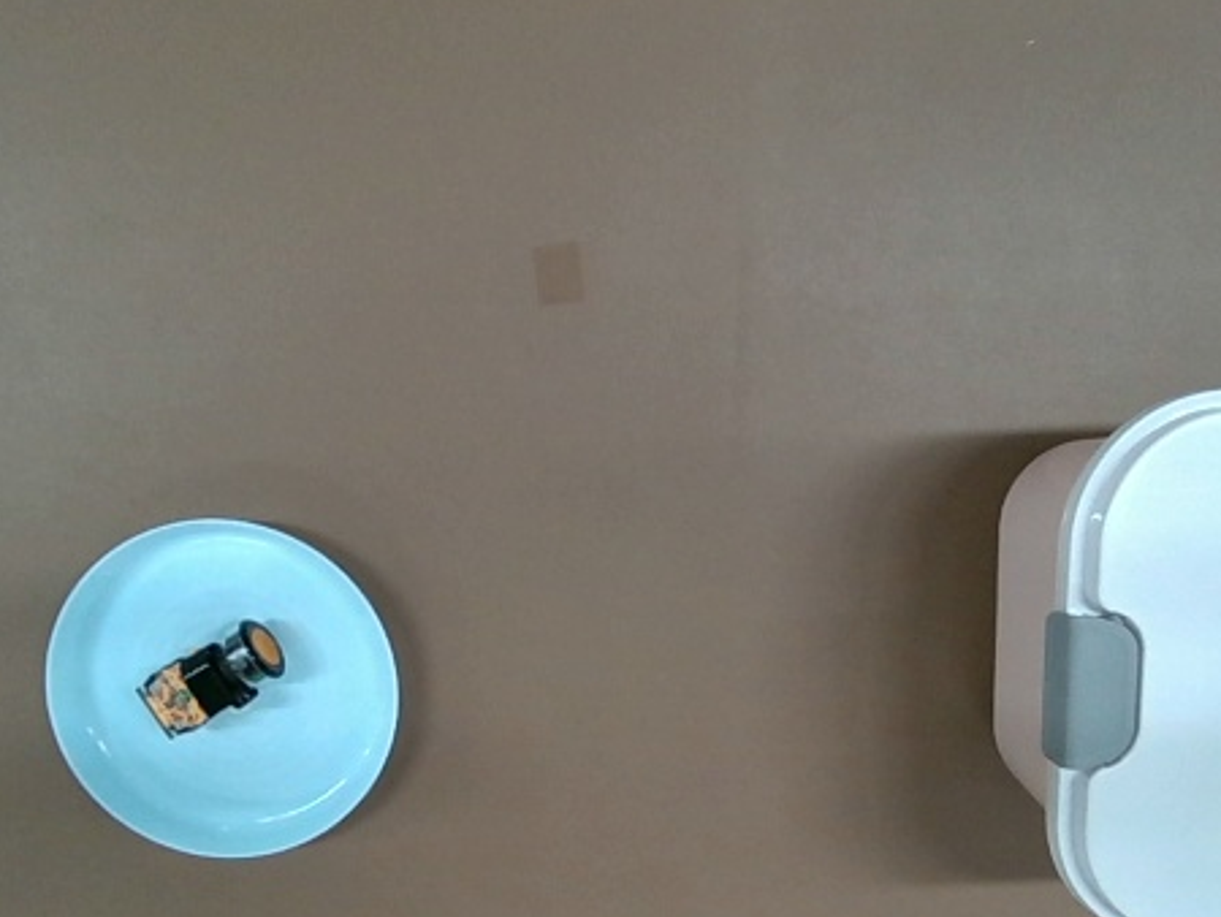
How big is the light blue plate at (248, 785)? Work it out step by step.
Actual size ≈ 18.6 cm
Opposite edges: (47, 689), (397, 689)
Apparent size = 397 - 47 = 350 px
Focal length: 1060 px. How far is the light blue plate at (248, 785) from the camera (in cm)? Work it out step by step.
Depth = focal length * actual size / apparent size = 1060 * 18.6 / 350 = 56.3 cm
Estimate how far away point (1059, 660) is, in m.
0.427
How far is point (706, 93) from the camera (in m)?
0.525
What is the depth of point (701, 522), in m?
0.564
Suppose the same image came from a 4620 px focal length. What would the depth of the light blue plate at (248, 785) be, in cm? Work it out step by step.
Depth = focal length * actual size / apparent size = 4620 * 18.6 / 350 = 245.5 cm
